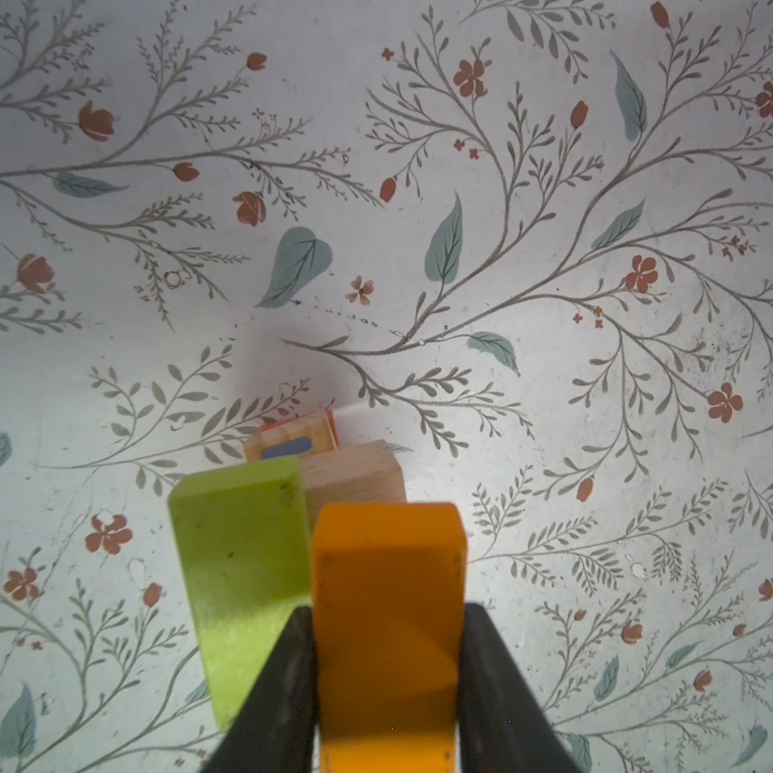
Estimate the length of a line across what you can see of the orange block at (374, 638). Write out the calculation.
True size: about 2.7 cm
Edge pixels: (315, 638), (460, 638)
Size in pixels = 460 - 315 = 145 px
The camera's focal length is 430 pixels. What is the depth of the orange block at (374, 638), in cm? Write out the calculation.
Distance from the camera = focal length * true size / size in pixels = 430 * 2.7 / 145 = 8.0 cm
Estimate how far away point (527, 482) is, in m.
0.198
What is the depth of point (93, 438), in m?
0.164
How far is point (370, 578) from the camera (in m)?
0.078
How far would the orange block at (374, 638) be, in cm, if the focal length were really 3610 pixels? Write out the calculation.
Distance from the camera = focal length * true size / size in pixels = 3610 * 2.7 / 145 = 67.2 cm
